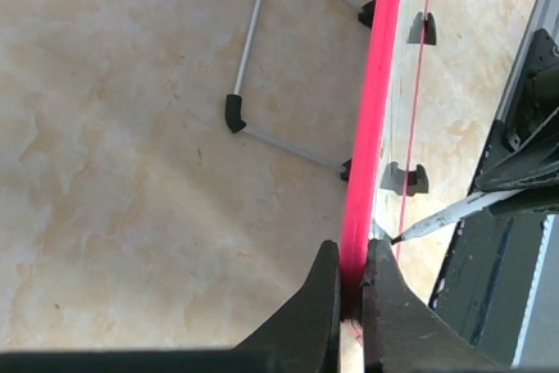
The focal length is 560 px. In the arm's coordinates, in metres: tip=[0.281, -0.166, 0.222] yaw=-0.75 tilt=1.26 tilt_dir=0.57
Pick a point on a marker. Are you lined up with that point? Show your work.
Marker: pixel (477, 201)
Going straight down, the gripper lands at: (121, 305)
Gap right in the image: about 0.133 m
Gap up in the image: about 0.053 m
Image right, in the arm's axes = (cos(yaw), sin(yaw)) = (cos(-0.75), sin(-0.75)) = (0.732, -0.682)
Image up, in the arm's axes = (-sin(yaw), cos(yaw)) = (0.682, 0.732)
Move = gap right * image right + gap up * image up = 0.133 * (0.732, -0.682) + 0.053 * (0.682, 0.732) = (0.134, -0.052) m
New position = tip + move = (0.281, -0.166) + (0.134, -0.052) = (0.415, -0.218) m
Length of the move = sqrt(0.134^2 + (-0.052)^2) = 0.144 m
Lined up (within 0.02 m)? 0.144 >= 0.02, so no
